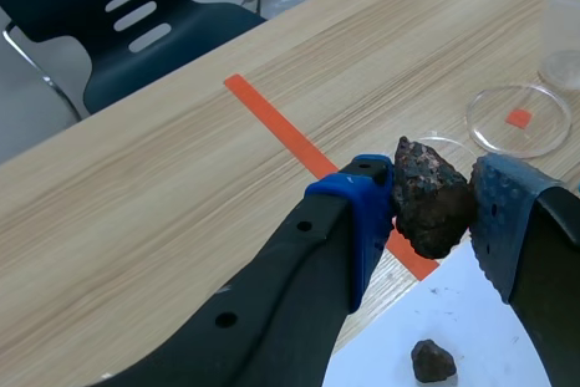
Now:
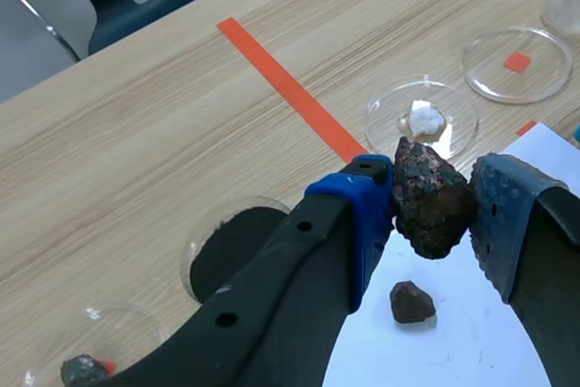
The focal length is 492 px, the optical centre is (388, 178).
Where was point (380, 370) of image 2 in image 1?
out of view
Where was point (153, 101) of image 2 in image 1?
[162, 158]
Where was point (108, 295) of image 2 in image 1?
[123, 359]
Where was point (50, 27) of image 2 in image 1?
[47, 78]
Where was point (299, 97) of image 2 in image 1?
[308, 154]
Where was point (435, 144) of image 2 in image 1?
hidden
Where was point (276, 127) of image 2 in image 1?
[287, 184]
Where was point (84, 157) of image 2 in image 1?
[93, 216]
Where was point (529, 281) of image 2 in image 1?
on the gripper
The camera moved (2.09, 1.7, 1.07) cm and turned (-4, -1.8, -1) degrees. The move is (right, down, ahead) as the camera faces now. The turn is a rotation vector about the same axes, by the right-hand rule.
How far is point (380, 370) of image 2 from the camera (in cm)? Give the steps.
Match in image 1: out of view, so can't triangulate
Depth ≈ 29.3 cm
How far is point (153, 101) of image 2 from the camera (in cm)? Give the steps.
Match in image 1: (162, 158)
Lens distortion: small
Without the rotation = (162, 158) rotated by (4, 1.8, 1) degrees = (180, 120)
Disparity in x = 180 - 153 = 27 px
Pixels from centre = 180 - 388 = -208 px
Depth = (focal length · move right - pixels from centre · move ahead) / disparity = (492 · 2.09 - (-208) · 1.07) / 27 = (1028.28 - (-222.56)) / 27 = 1250.84 / 27 = 46.3 cm
